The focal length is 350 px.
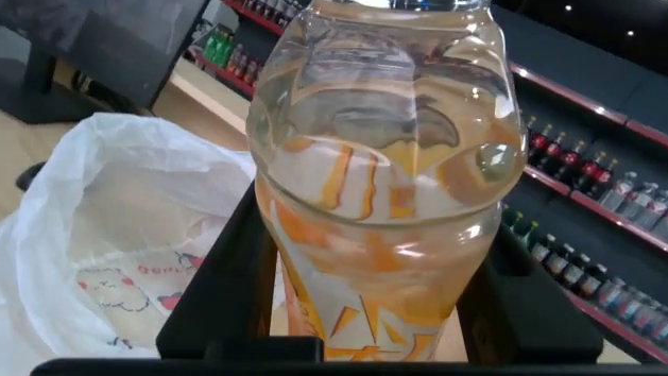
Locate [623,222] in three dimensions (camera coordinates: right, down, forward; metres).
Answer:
(1.326, 0.158, 1.580)

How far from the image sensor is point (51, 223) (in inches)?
13.59

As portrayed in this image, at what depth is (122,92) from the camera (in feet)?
2.023

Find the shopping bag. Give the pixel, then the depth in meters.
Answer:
(123,228), 0.467 meters

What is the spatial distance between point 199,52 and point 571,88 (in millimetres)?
2056

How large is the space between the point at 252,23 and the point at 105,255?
2057 mm

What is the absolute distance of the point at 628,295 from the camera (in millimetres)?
1535

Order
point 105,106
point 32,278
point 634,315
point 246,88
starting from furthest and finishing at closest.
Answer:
1. point 246,88
2. point 634,315
3. point 105,106
4. point 32,278

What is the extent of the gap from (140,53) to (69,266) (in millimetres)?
418

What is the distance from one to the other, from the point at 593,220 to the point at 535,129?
53.6cm

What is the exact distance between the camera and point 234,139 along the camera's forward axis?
2.290ft

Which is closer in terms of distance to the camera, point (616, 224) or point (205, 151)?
point (205, 151)

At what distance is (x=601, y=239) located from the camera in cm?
171.7

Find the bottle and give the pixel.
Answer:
(383, 186)

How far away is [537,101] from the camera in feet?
5.769

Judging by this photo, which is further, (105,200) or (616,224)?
(616,224)

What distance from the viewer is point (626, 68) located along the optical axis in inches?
65.44

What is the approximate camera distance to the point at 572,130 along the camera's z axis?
5.583 ft

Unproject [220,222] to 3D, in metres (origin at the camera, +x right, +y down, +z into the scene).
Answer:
(-0.179, 0.054, 0.549)
